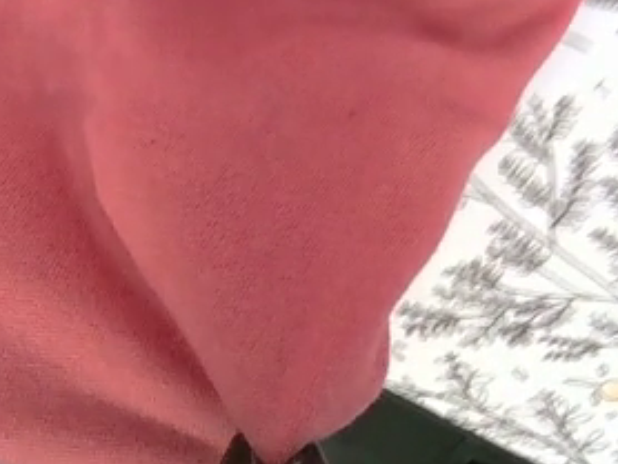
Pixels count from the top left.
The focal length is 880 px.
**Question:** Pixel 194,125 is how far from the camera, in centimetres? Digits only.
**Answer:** 17.2

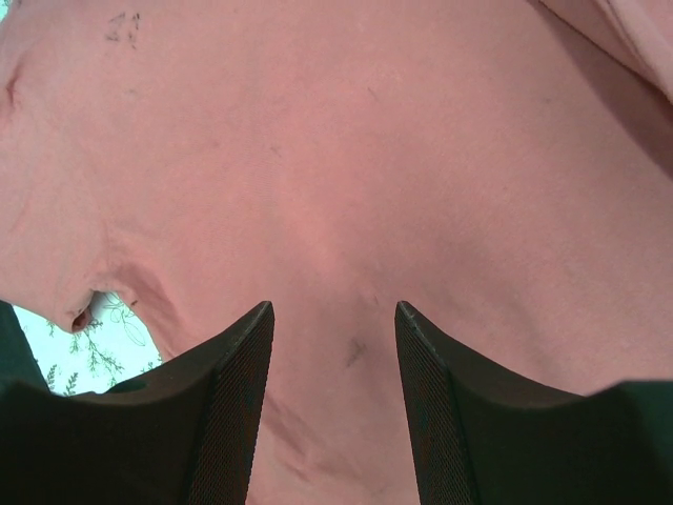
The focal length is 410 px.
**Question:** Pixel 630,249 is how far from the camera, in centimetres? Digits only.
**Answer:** 16.6

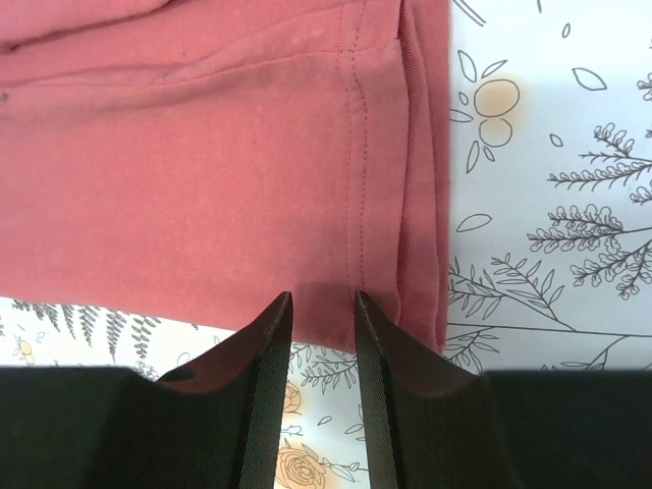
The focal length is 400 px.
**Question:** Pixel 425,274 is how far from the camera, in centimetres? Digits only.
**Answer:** 13.9

